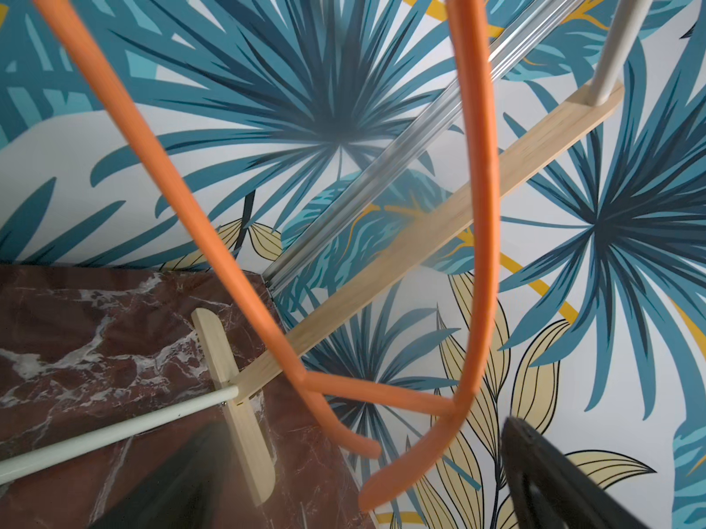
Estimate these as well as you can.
1. Relative to the spot at column 460, row 44, how far back does the spot at column 359, row 140 sit? A rough figure will do.
353mm
2. Is the spot at column 437, row 469 farther from the camera than the spot at column 668, row 393, or is it the other way around?
the spot at column 437, row 469
3. Could you tell me how far apart the spot at column 359, row 140 and the spot at column 525, row 26 really are? A rough figure will do.
269mm
4. What distance is the spot at column 299, row 342 from the camera at? A rough figure will do.
319mm
